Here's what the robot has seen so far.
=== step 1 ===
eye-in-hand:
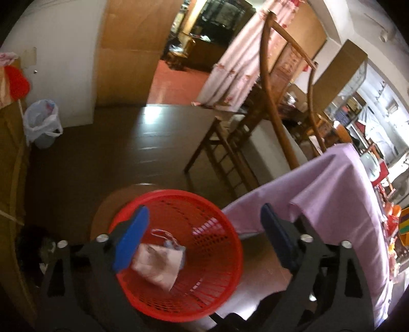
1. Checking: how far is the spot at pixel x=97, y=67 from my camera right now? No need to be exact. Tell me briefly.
0.84 m or so.
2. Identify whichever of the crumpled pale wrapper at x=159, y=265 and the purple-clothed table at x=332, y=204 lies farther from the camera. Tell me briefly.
The more distant is the crumpled pale wrapper.
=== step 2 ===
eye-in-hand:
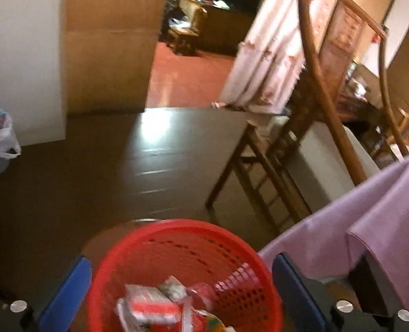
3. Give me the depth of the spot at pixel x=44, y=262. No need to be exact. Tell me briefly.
Roughly 0.65 m from the viewpoint.
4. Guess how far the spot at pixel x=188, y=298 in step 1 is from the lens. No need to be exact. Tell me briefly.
I'd say 0.20 m.
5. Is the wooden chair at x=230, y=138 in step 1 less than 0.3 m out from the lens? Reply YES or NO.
NO.
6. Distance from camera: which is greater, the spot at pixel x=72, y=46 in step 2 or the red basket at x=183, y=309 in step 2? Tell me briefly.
The spot at pixel x=72, y=46 in step 2 is deeper.
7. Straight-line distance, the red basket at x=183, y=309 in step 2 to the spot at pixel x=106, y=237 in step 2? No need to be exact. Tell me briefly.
I'd say 0.23 m.
